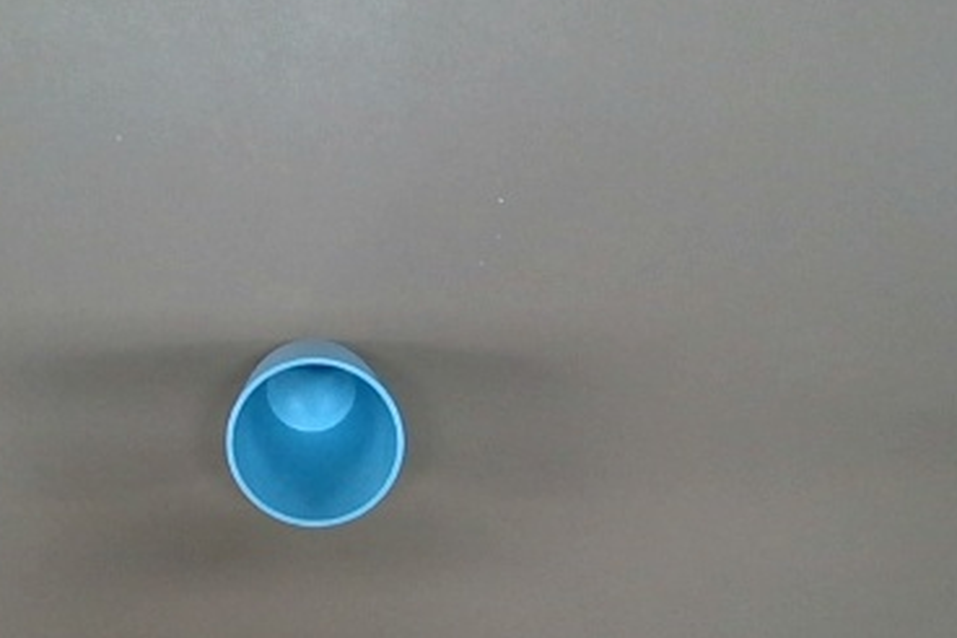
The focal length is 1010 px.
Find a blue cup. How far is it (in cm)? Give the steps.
Position in the image: (315, 439)
Endpoints: (226, 435), (403, 435)
Apparent size = 403 - 226 = 177 px
Physical size ≈ 8.7 cm
Depth = focal length * physical size / apparent size = 1010 * 8.7 / 177 = 49.6 cm
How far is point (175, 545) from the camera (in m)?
0.574
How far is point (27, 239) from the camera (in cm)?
51.5
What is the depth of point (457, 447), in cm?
56.5
